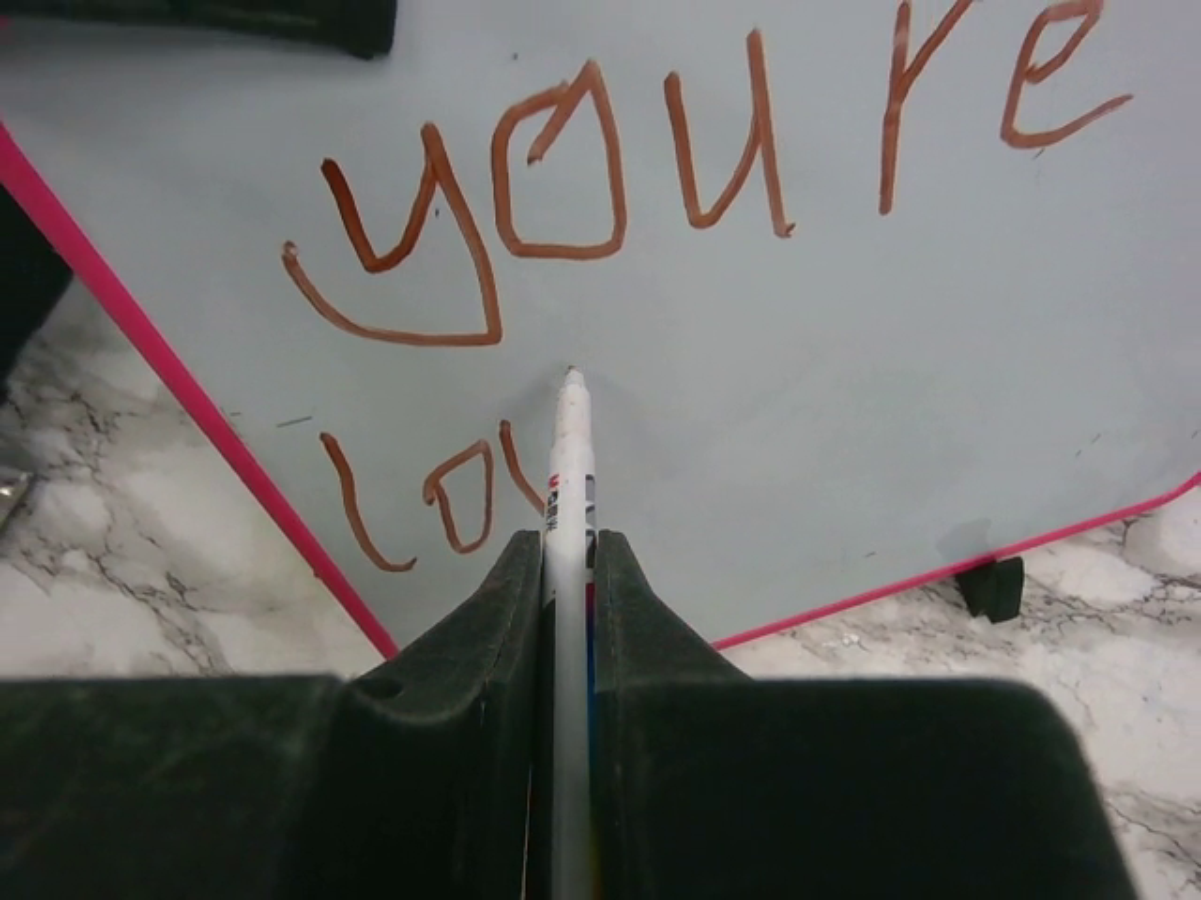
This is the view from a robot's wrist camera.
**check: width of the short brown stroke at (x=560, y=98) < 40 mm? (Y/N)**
Y.

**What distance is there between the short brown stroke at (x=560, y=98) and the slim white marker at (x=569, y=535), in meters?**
I get 0.087 m.

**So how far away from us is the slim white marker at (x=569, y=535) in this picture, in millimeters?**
Roughly 137 mm.

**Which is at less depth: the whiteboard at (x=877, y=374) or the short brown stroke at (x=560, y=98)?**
The short brown stroke is nearer.

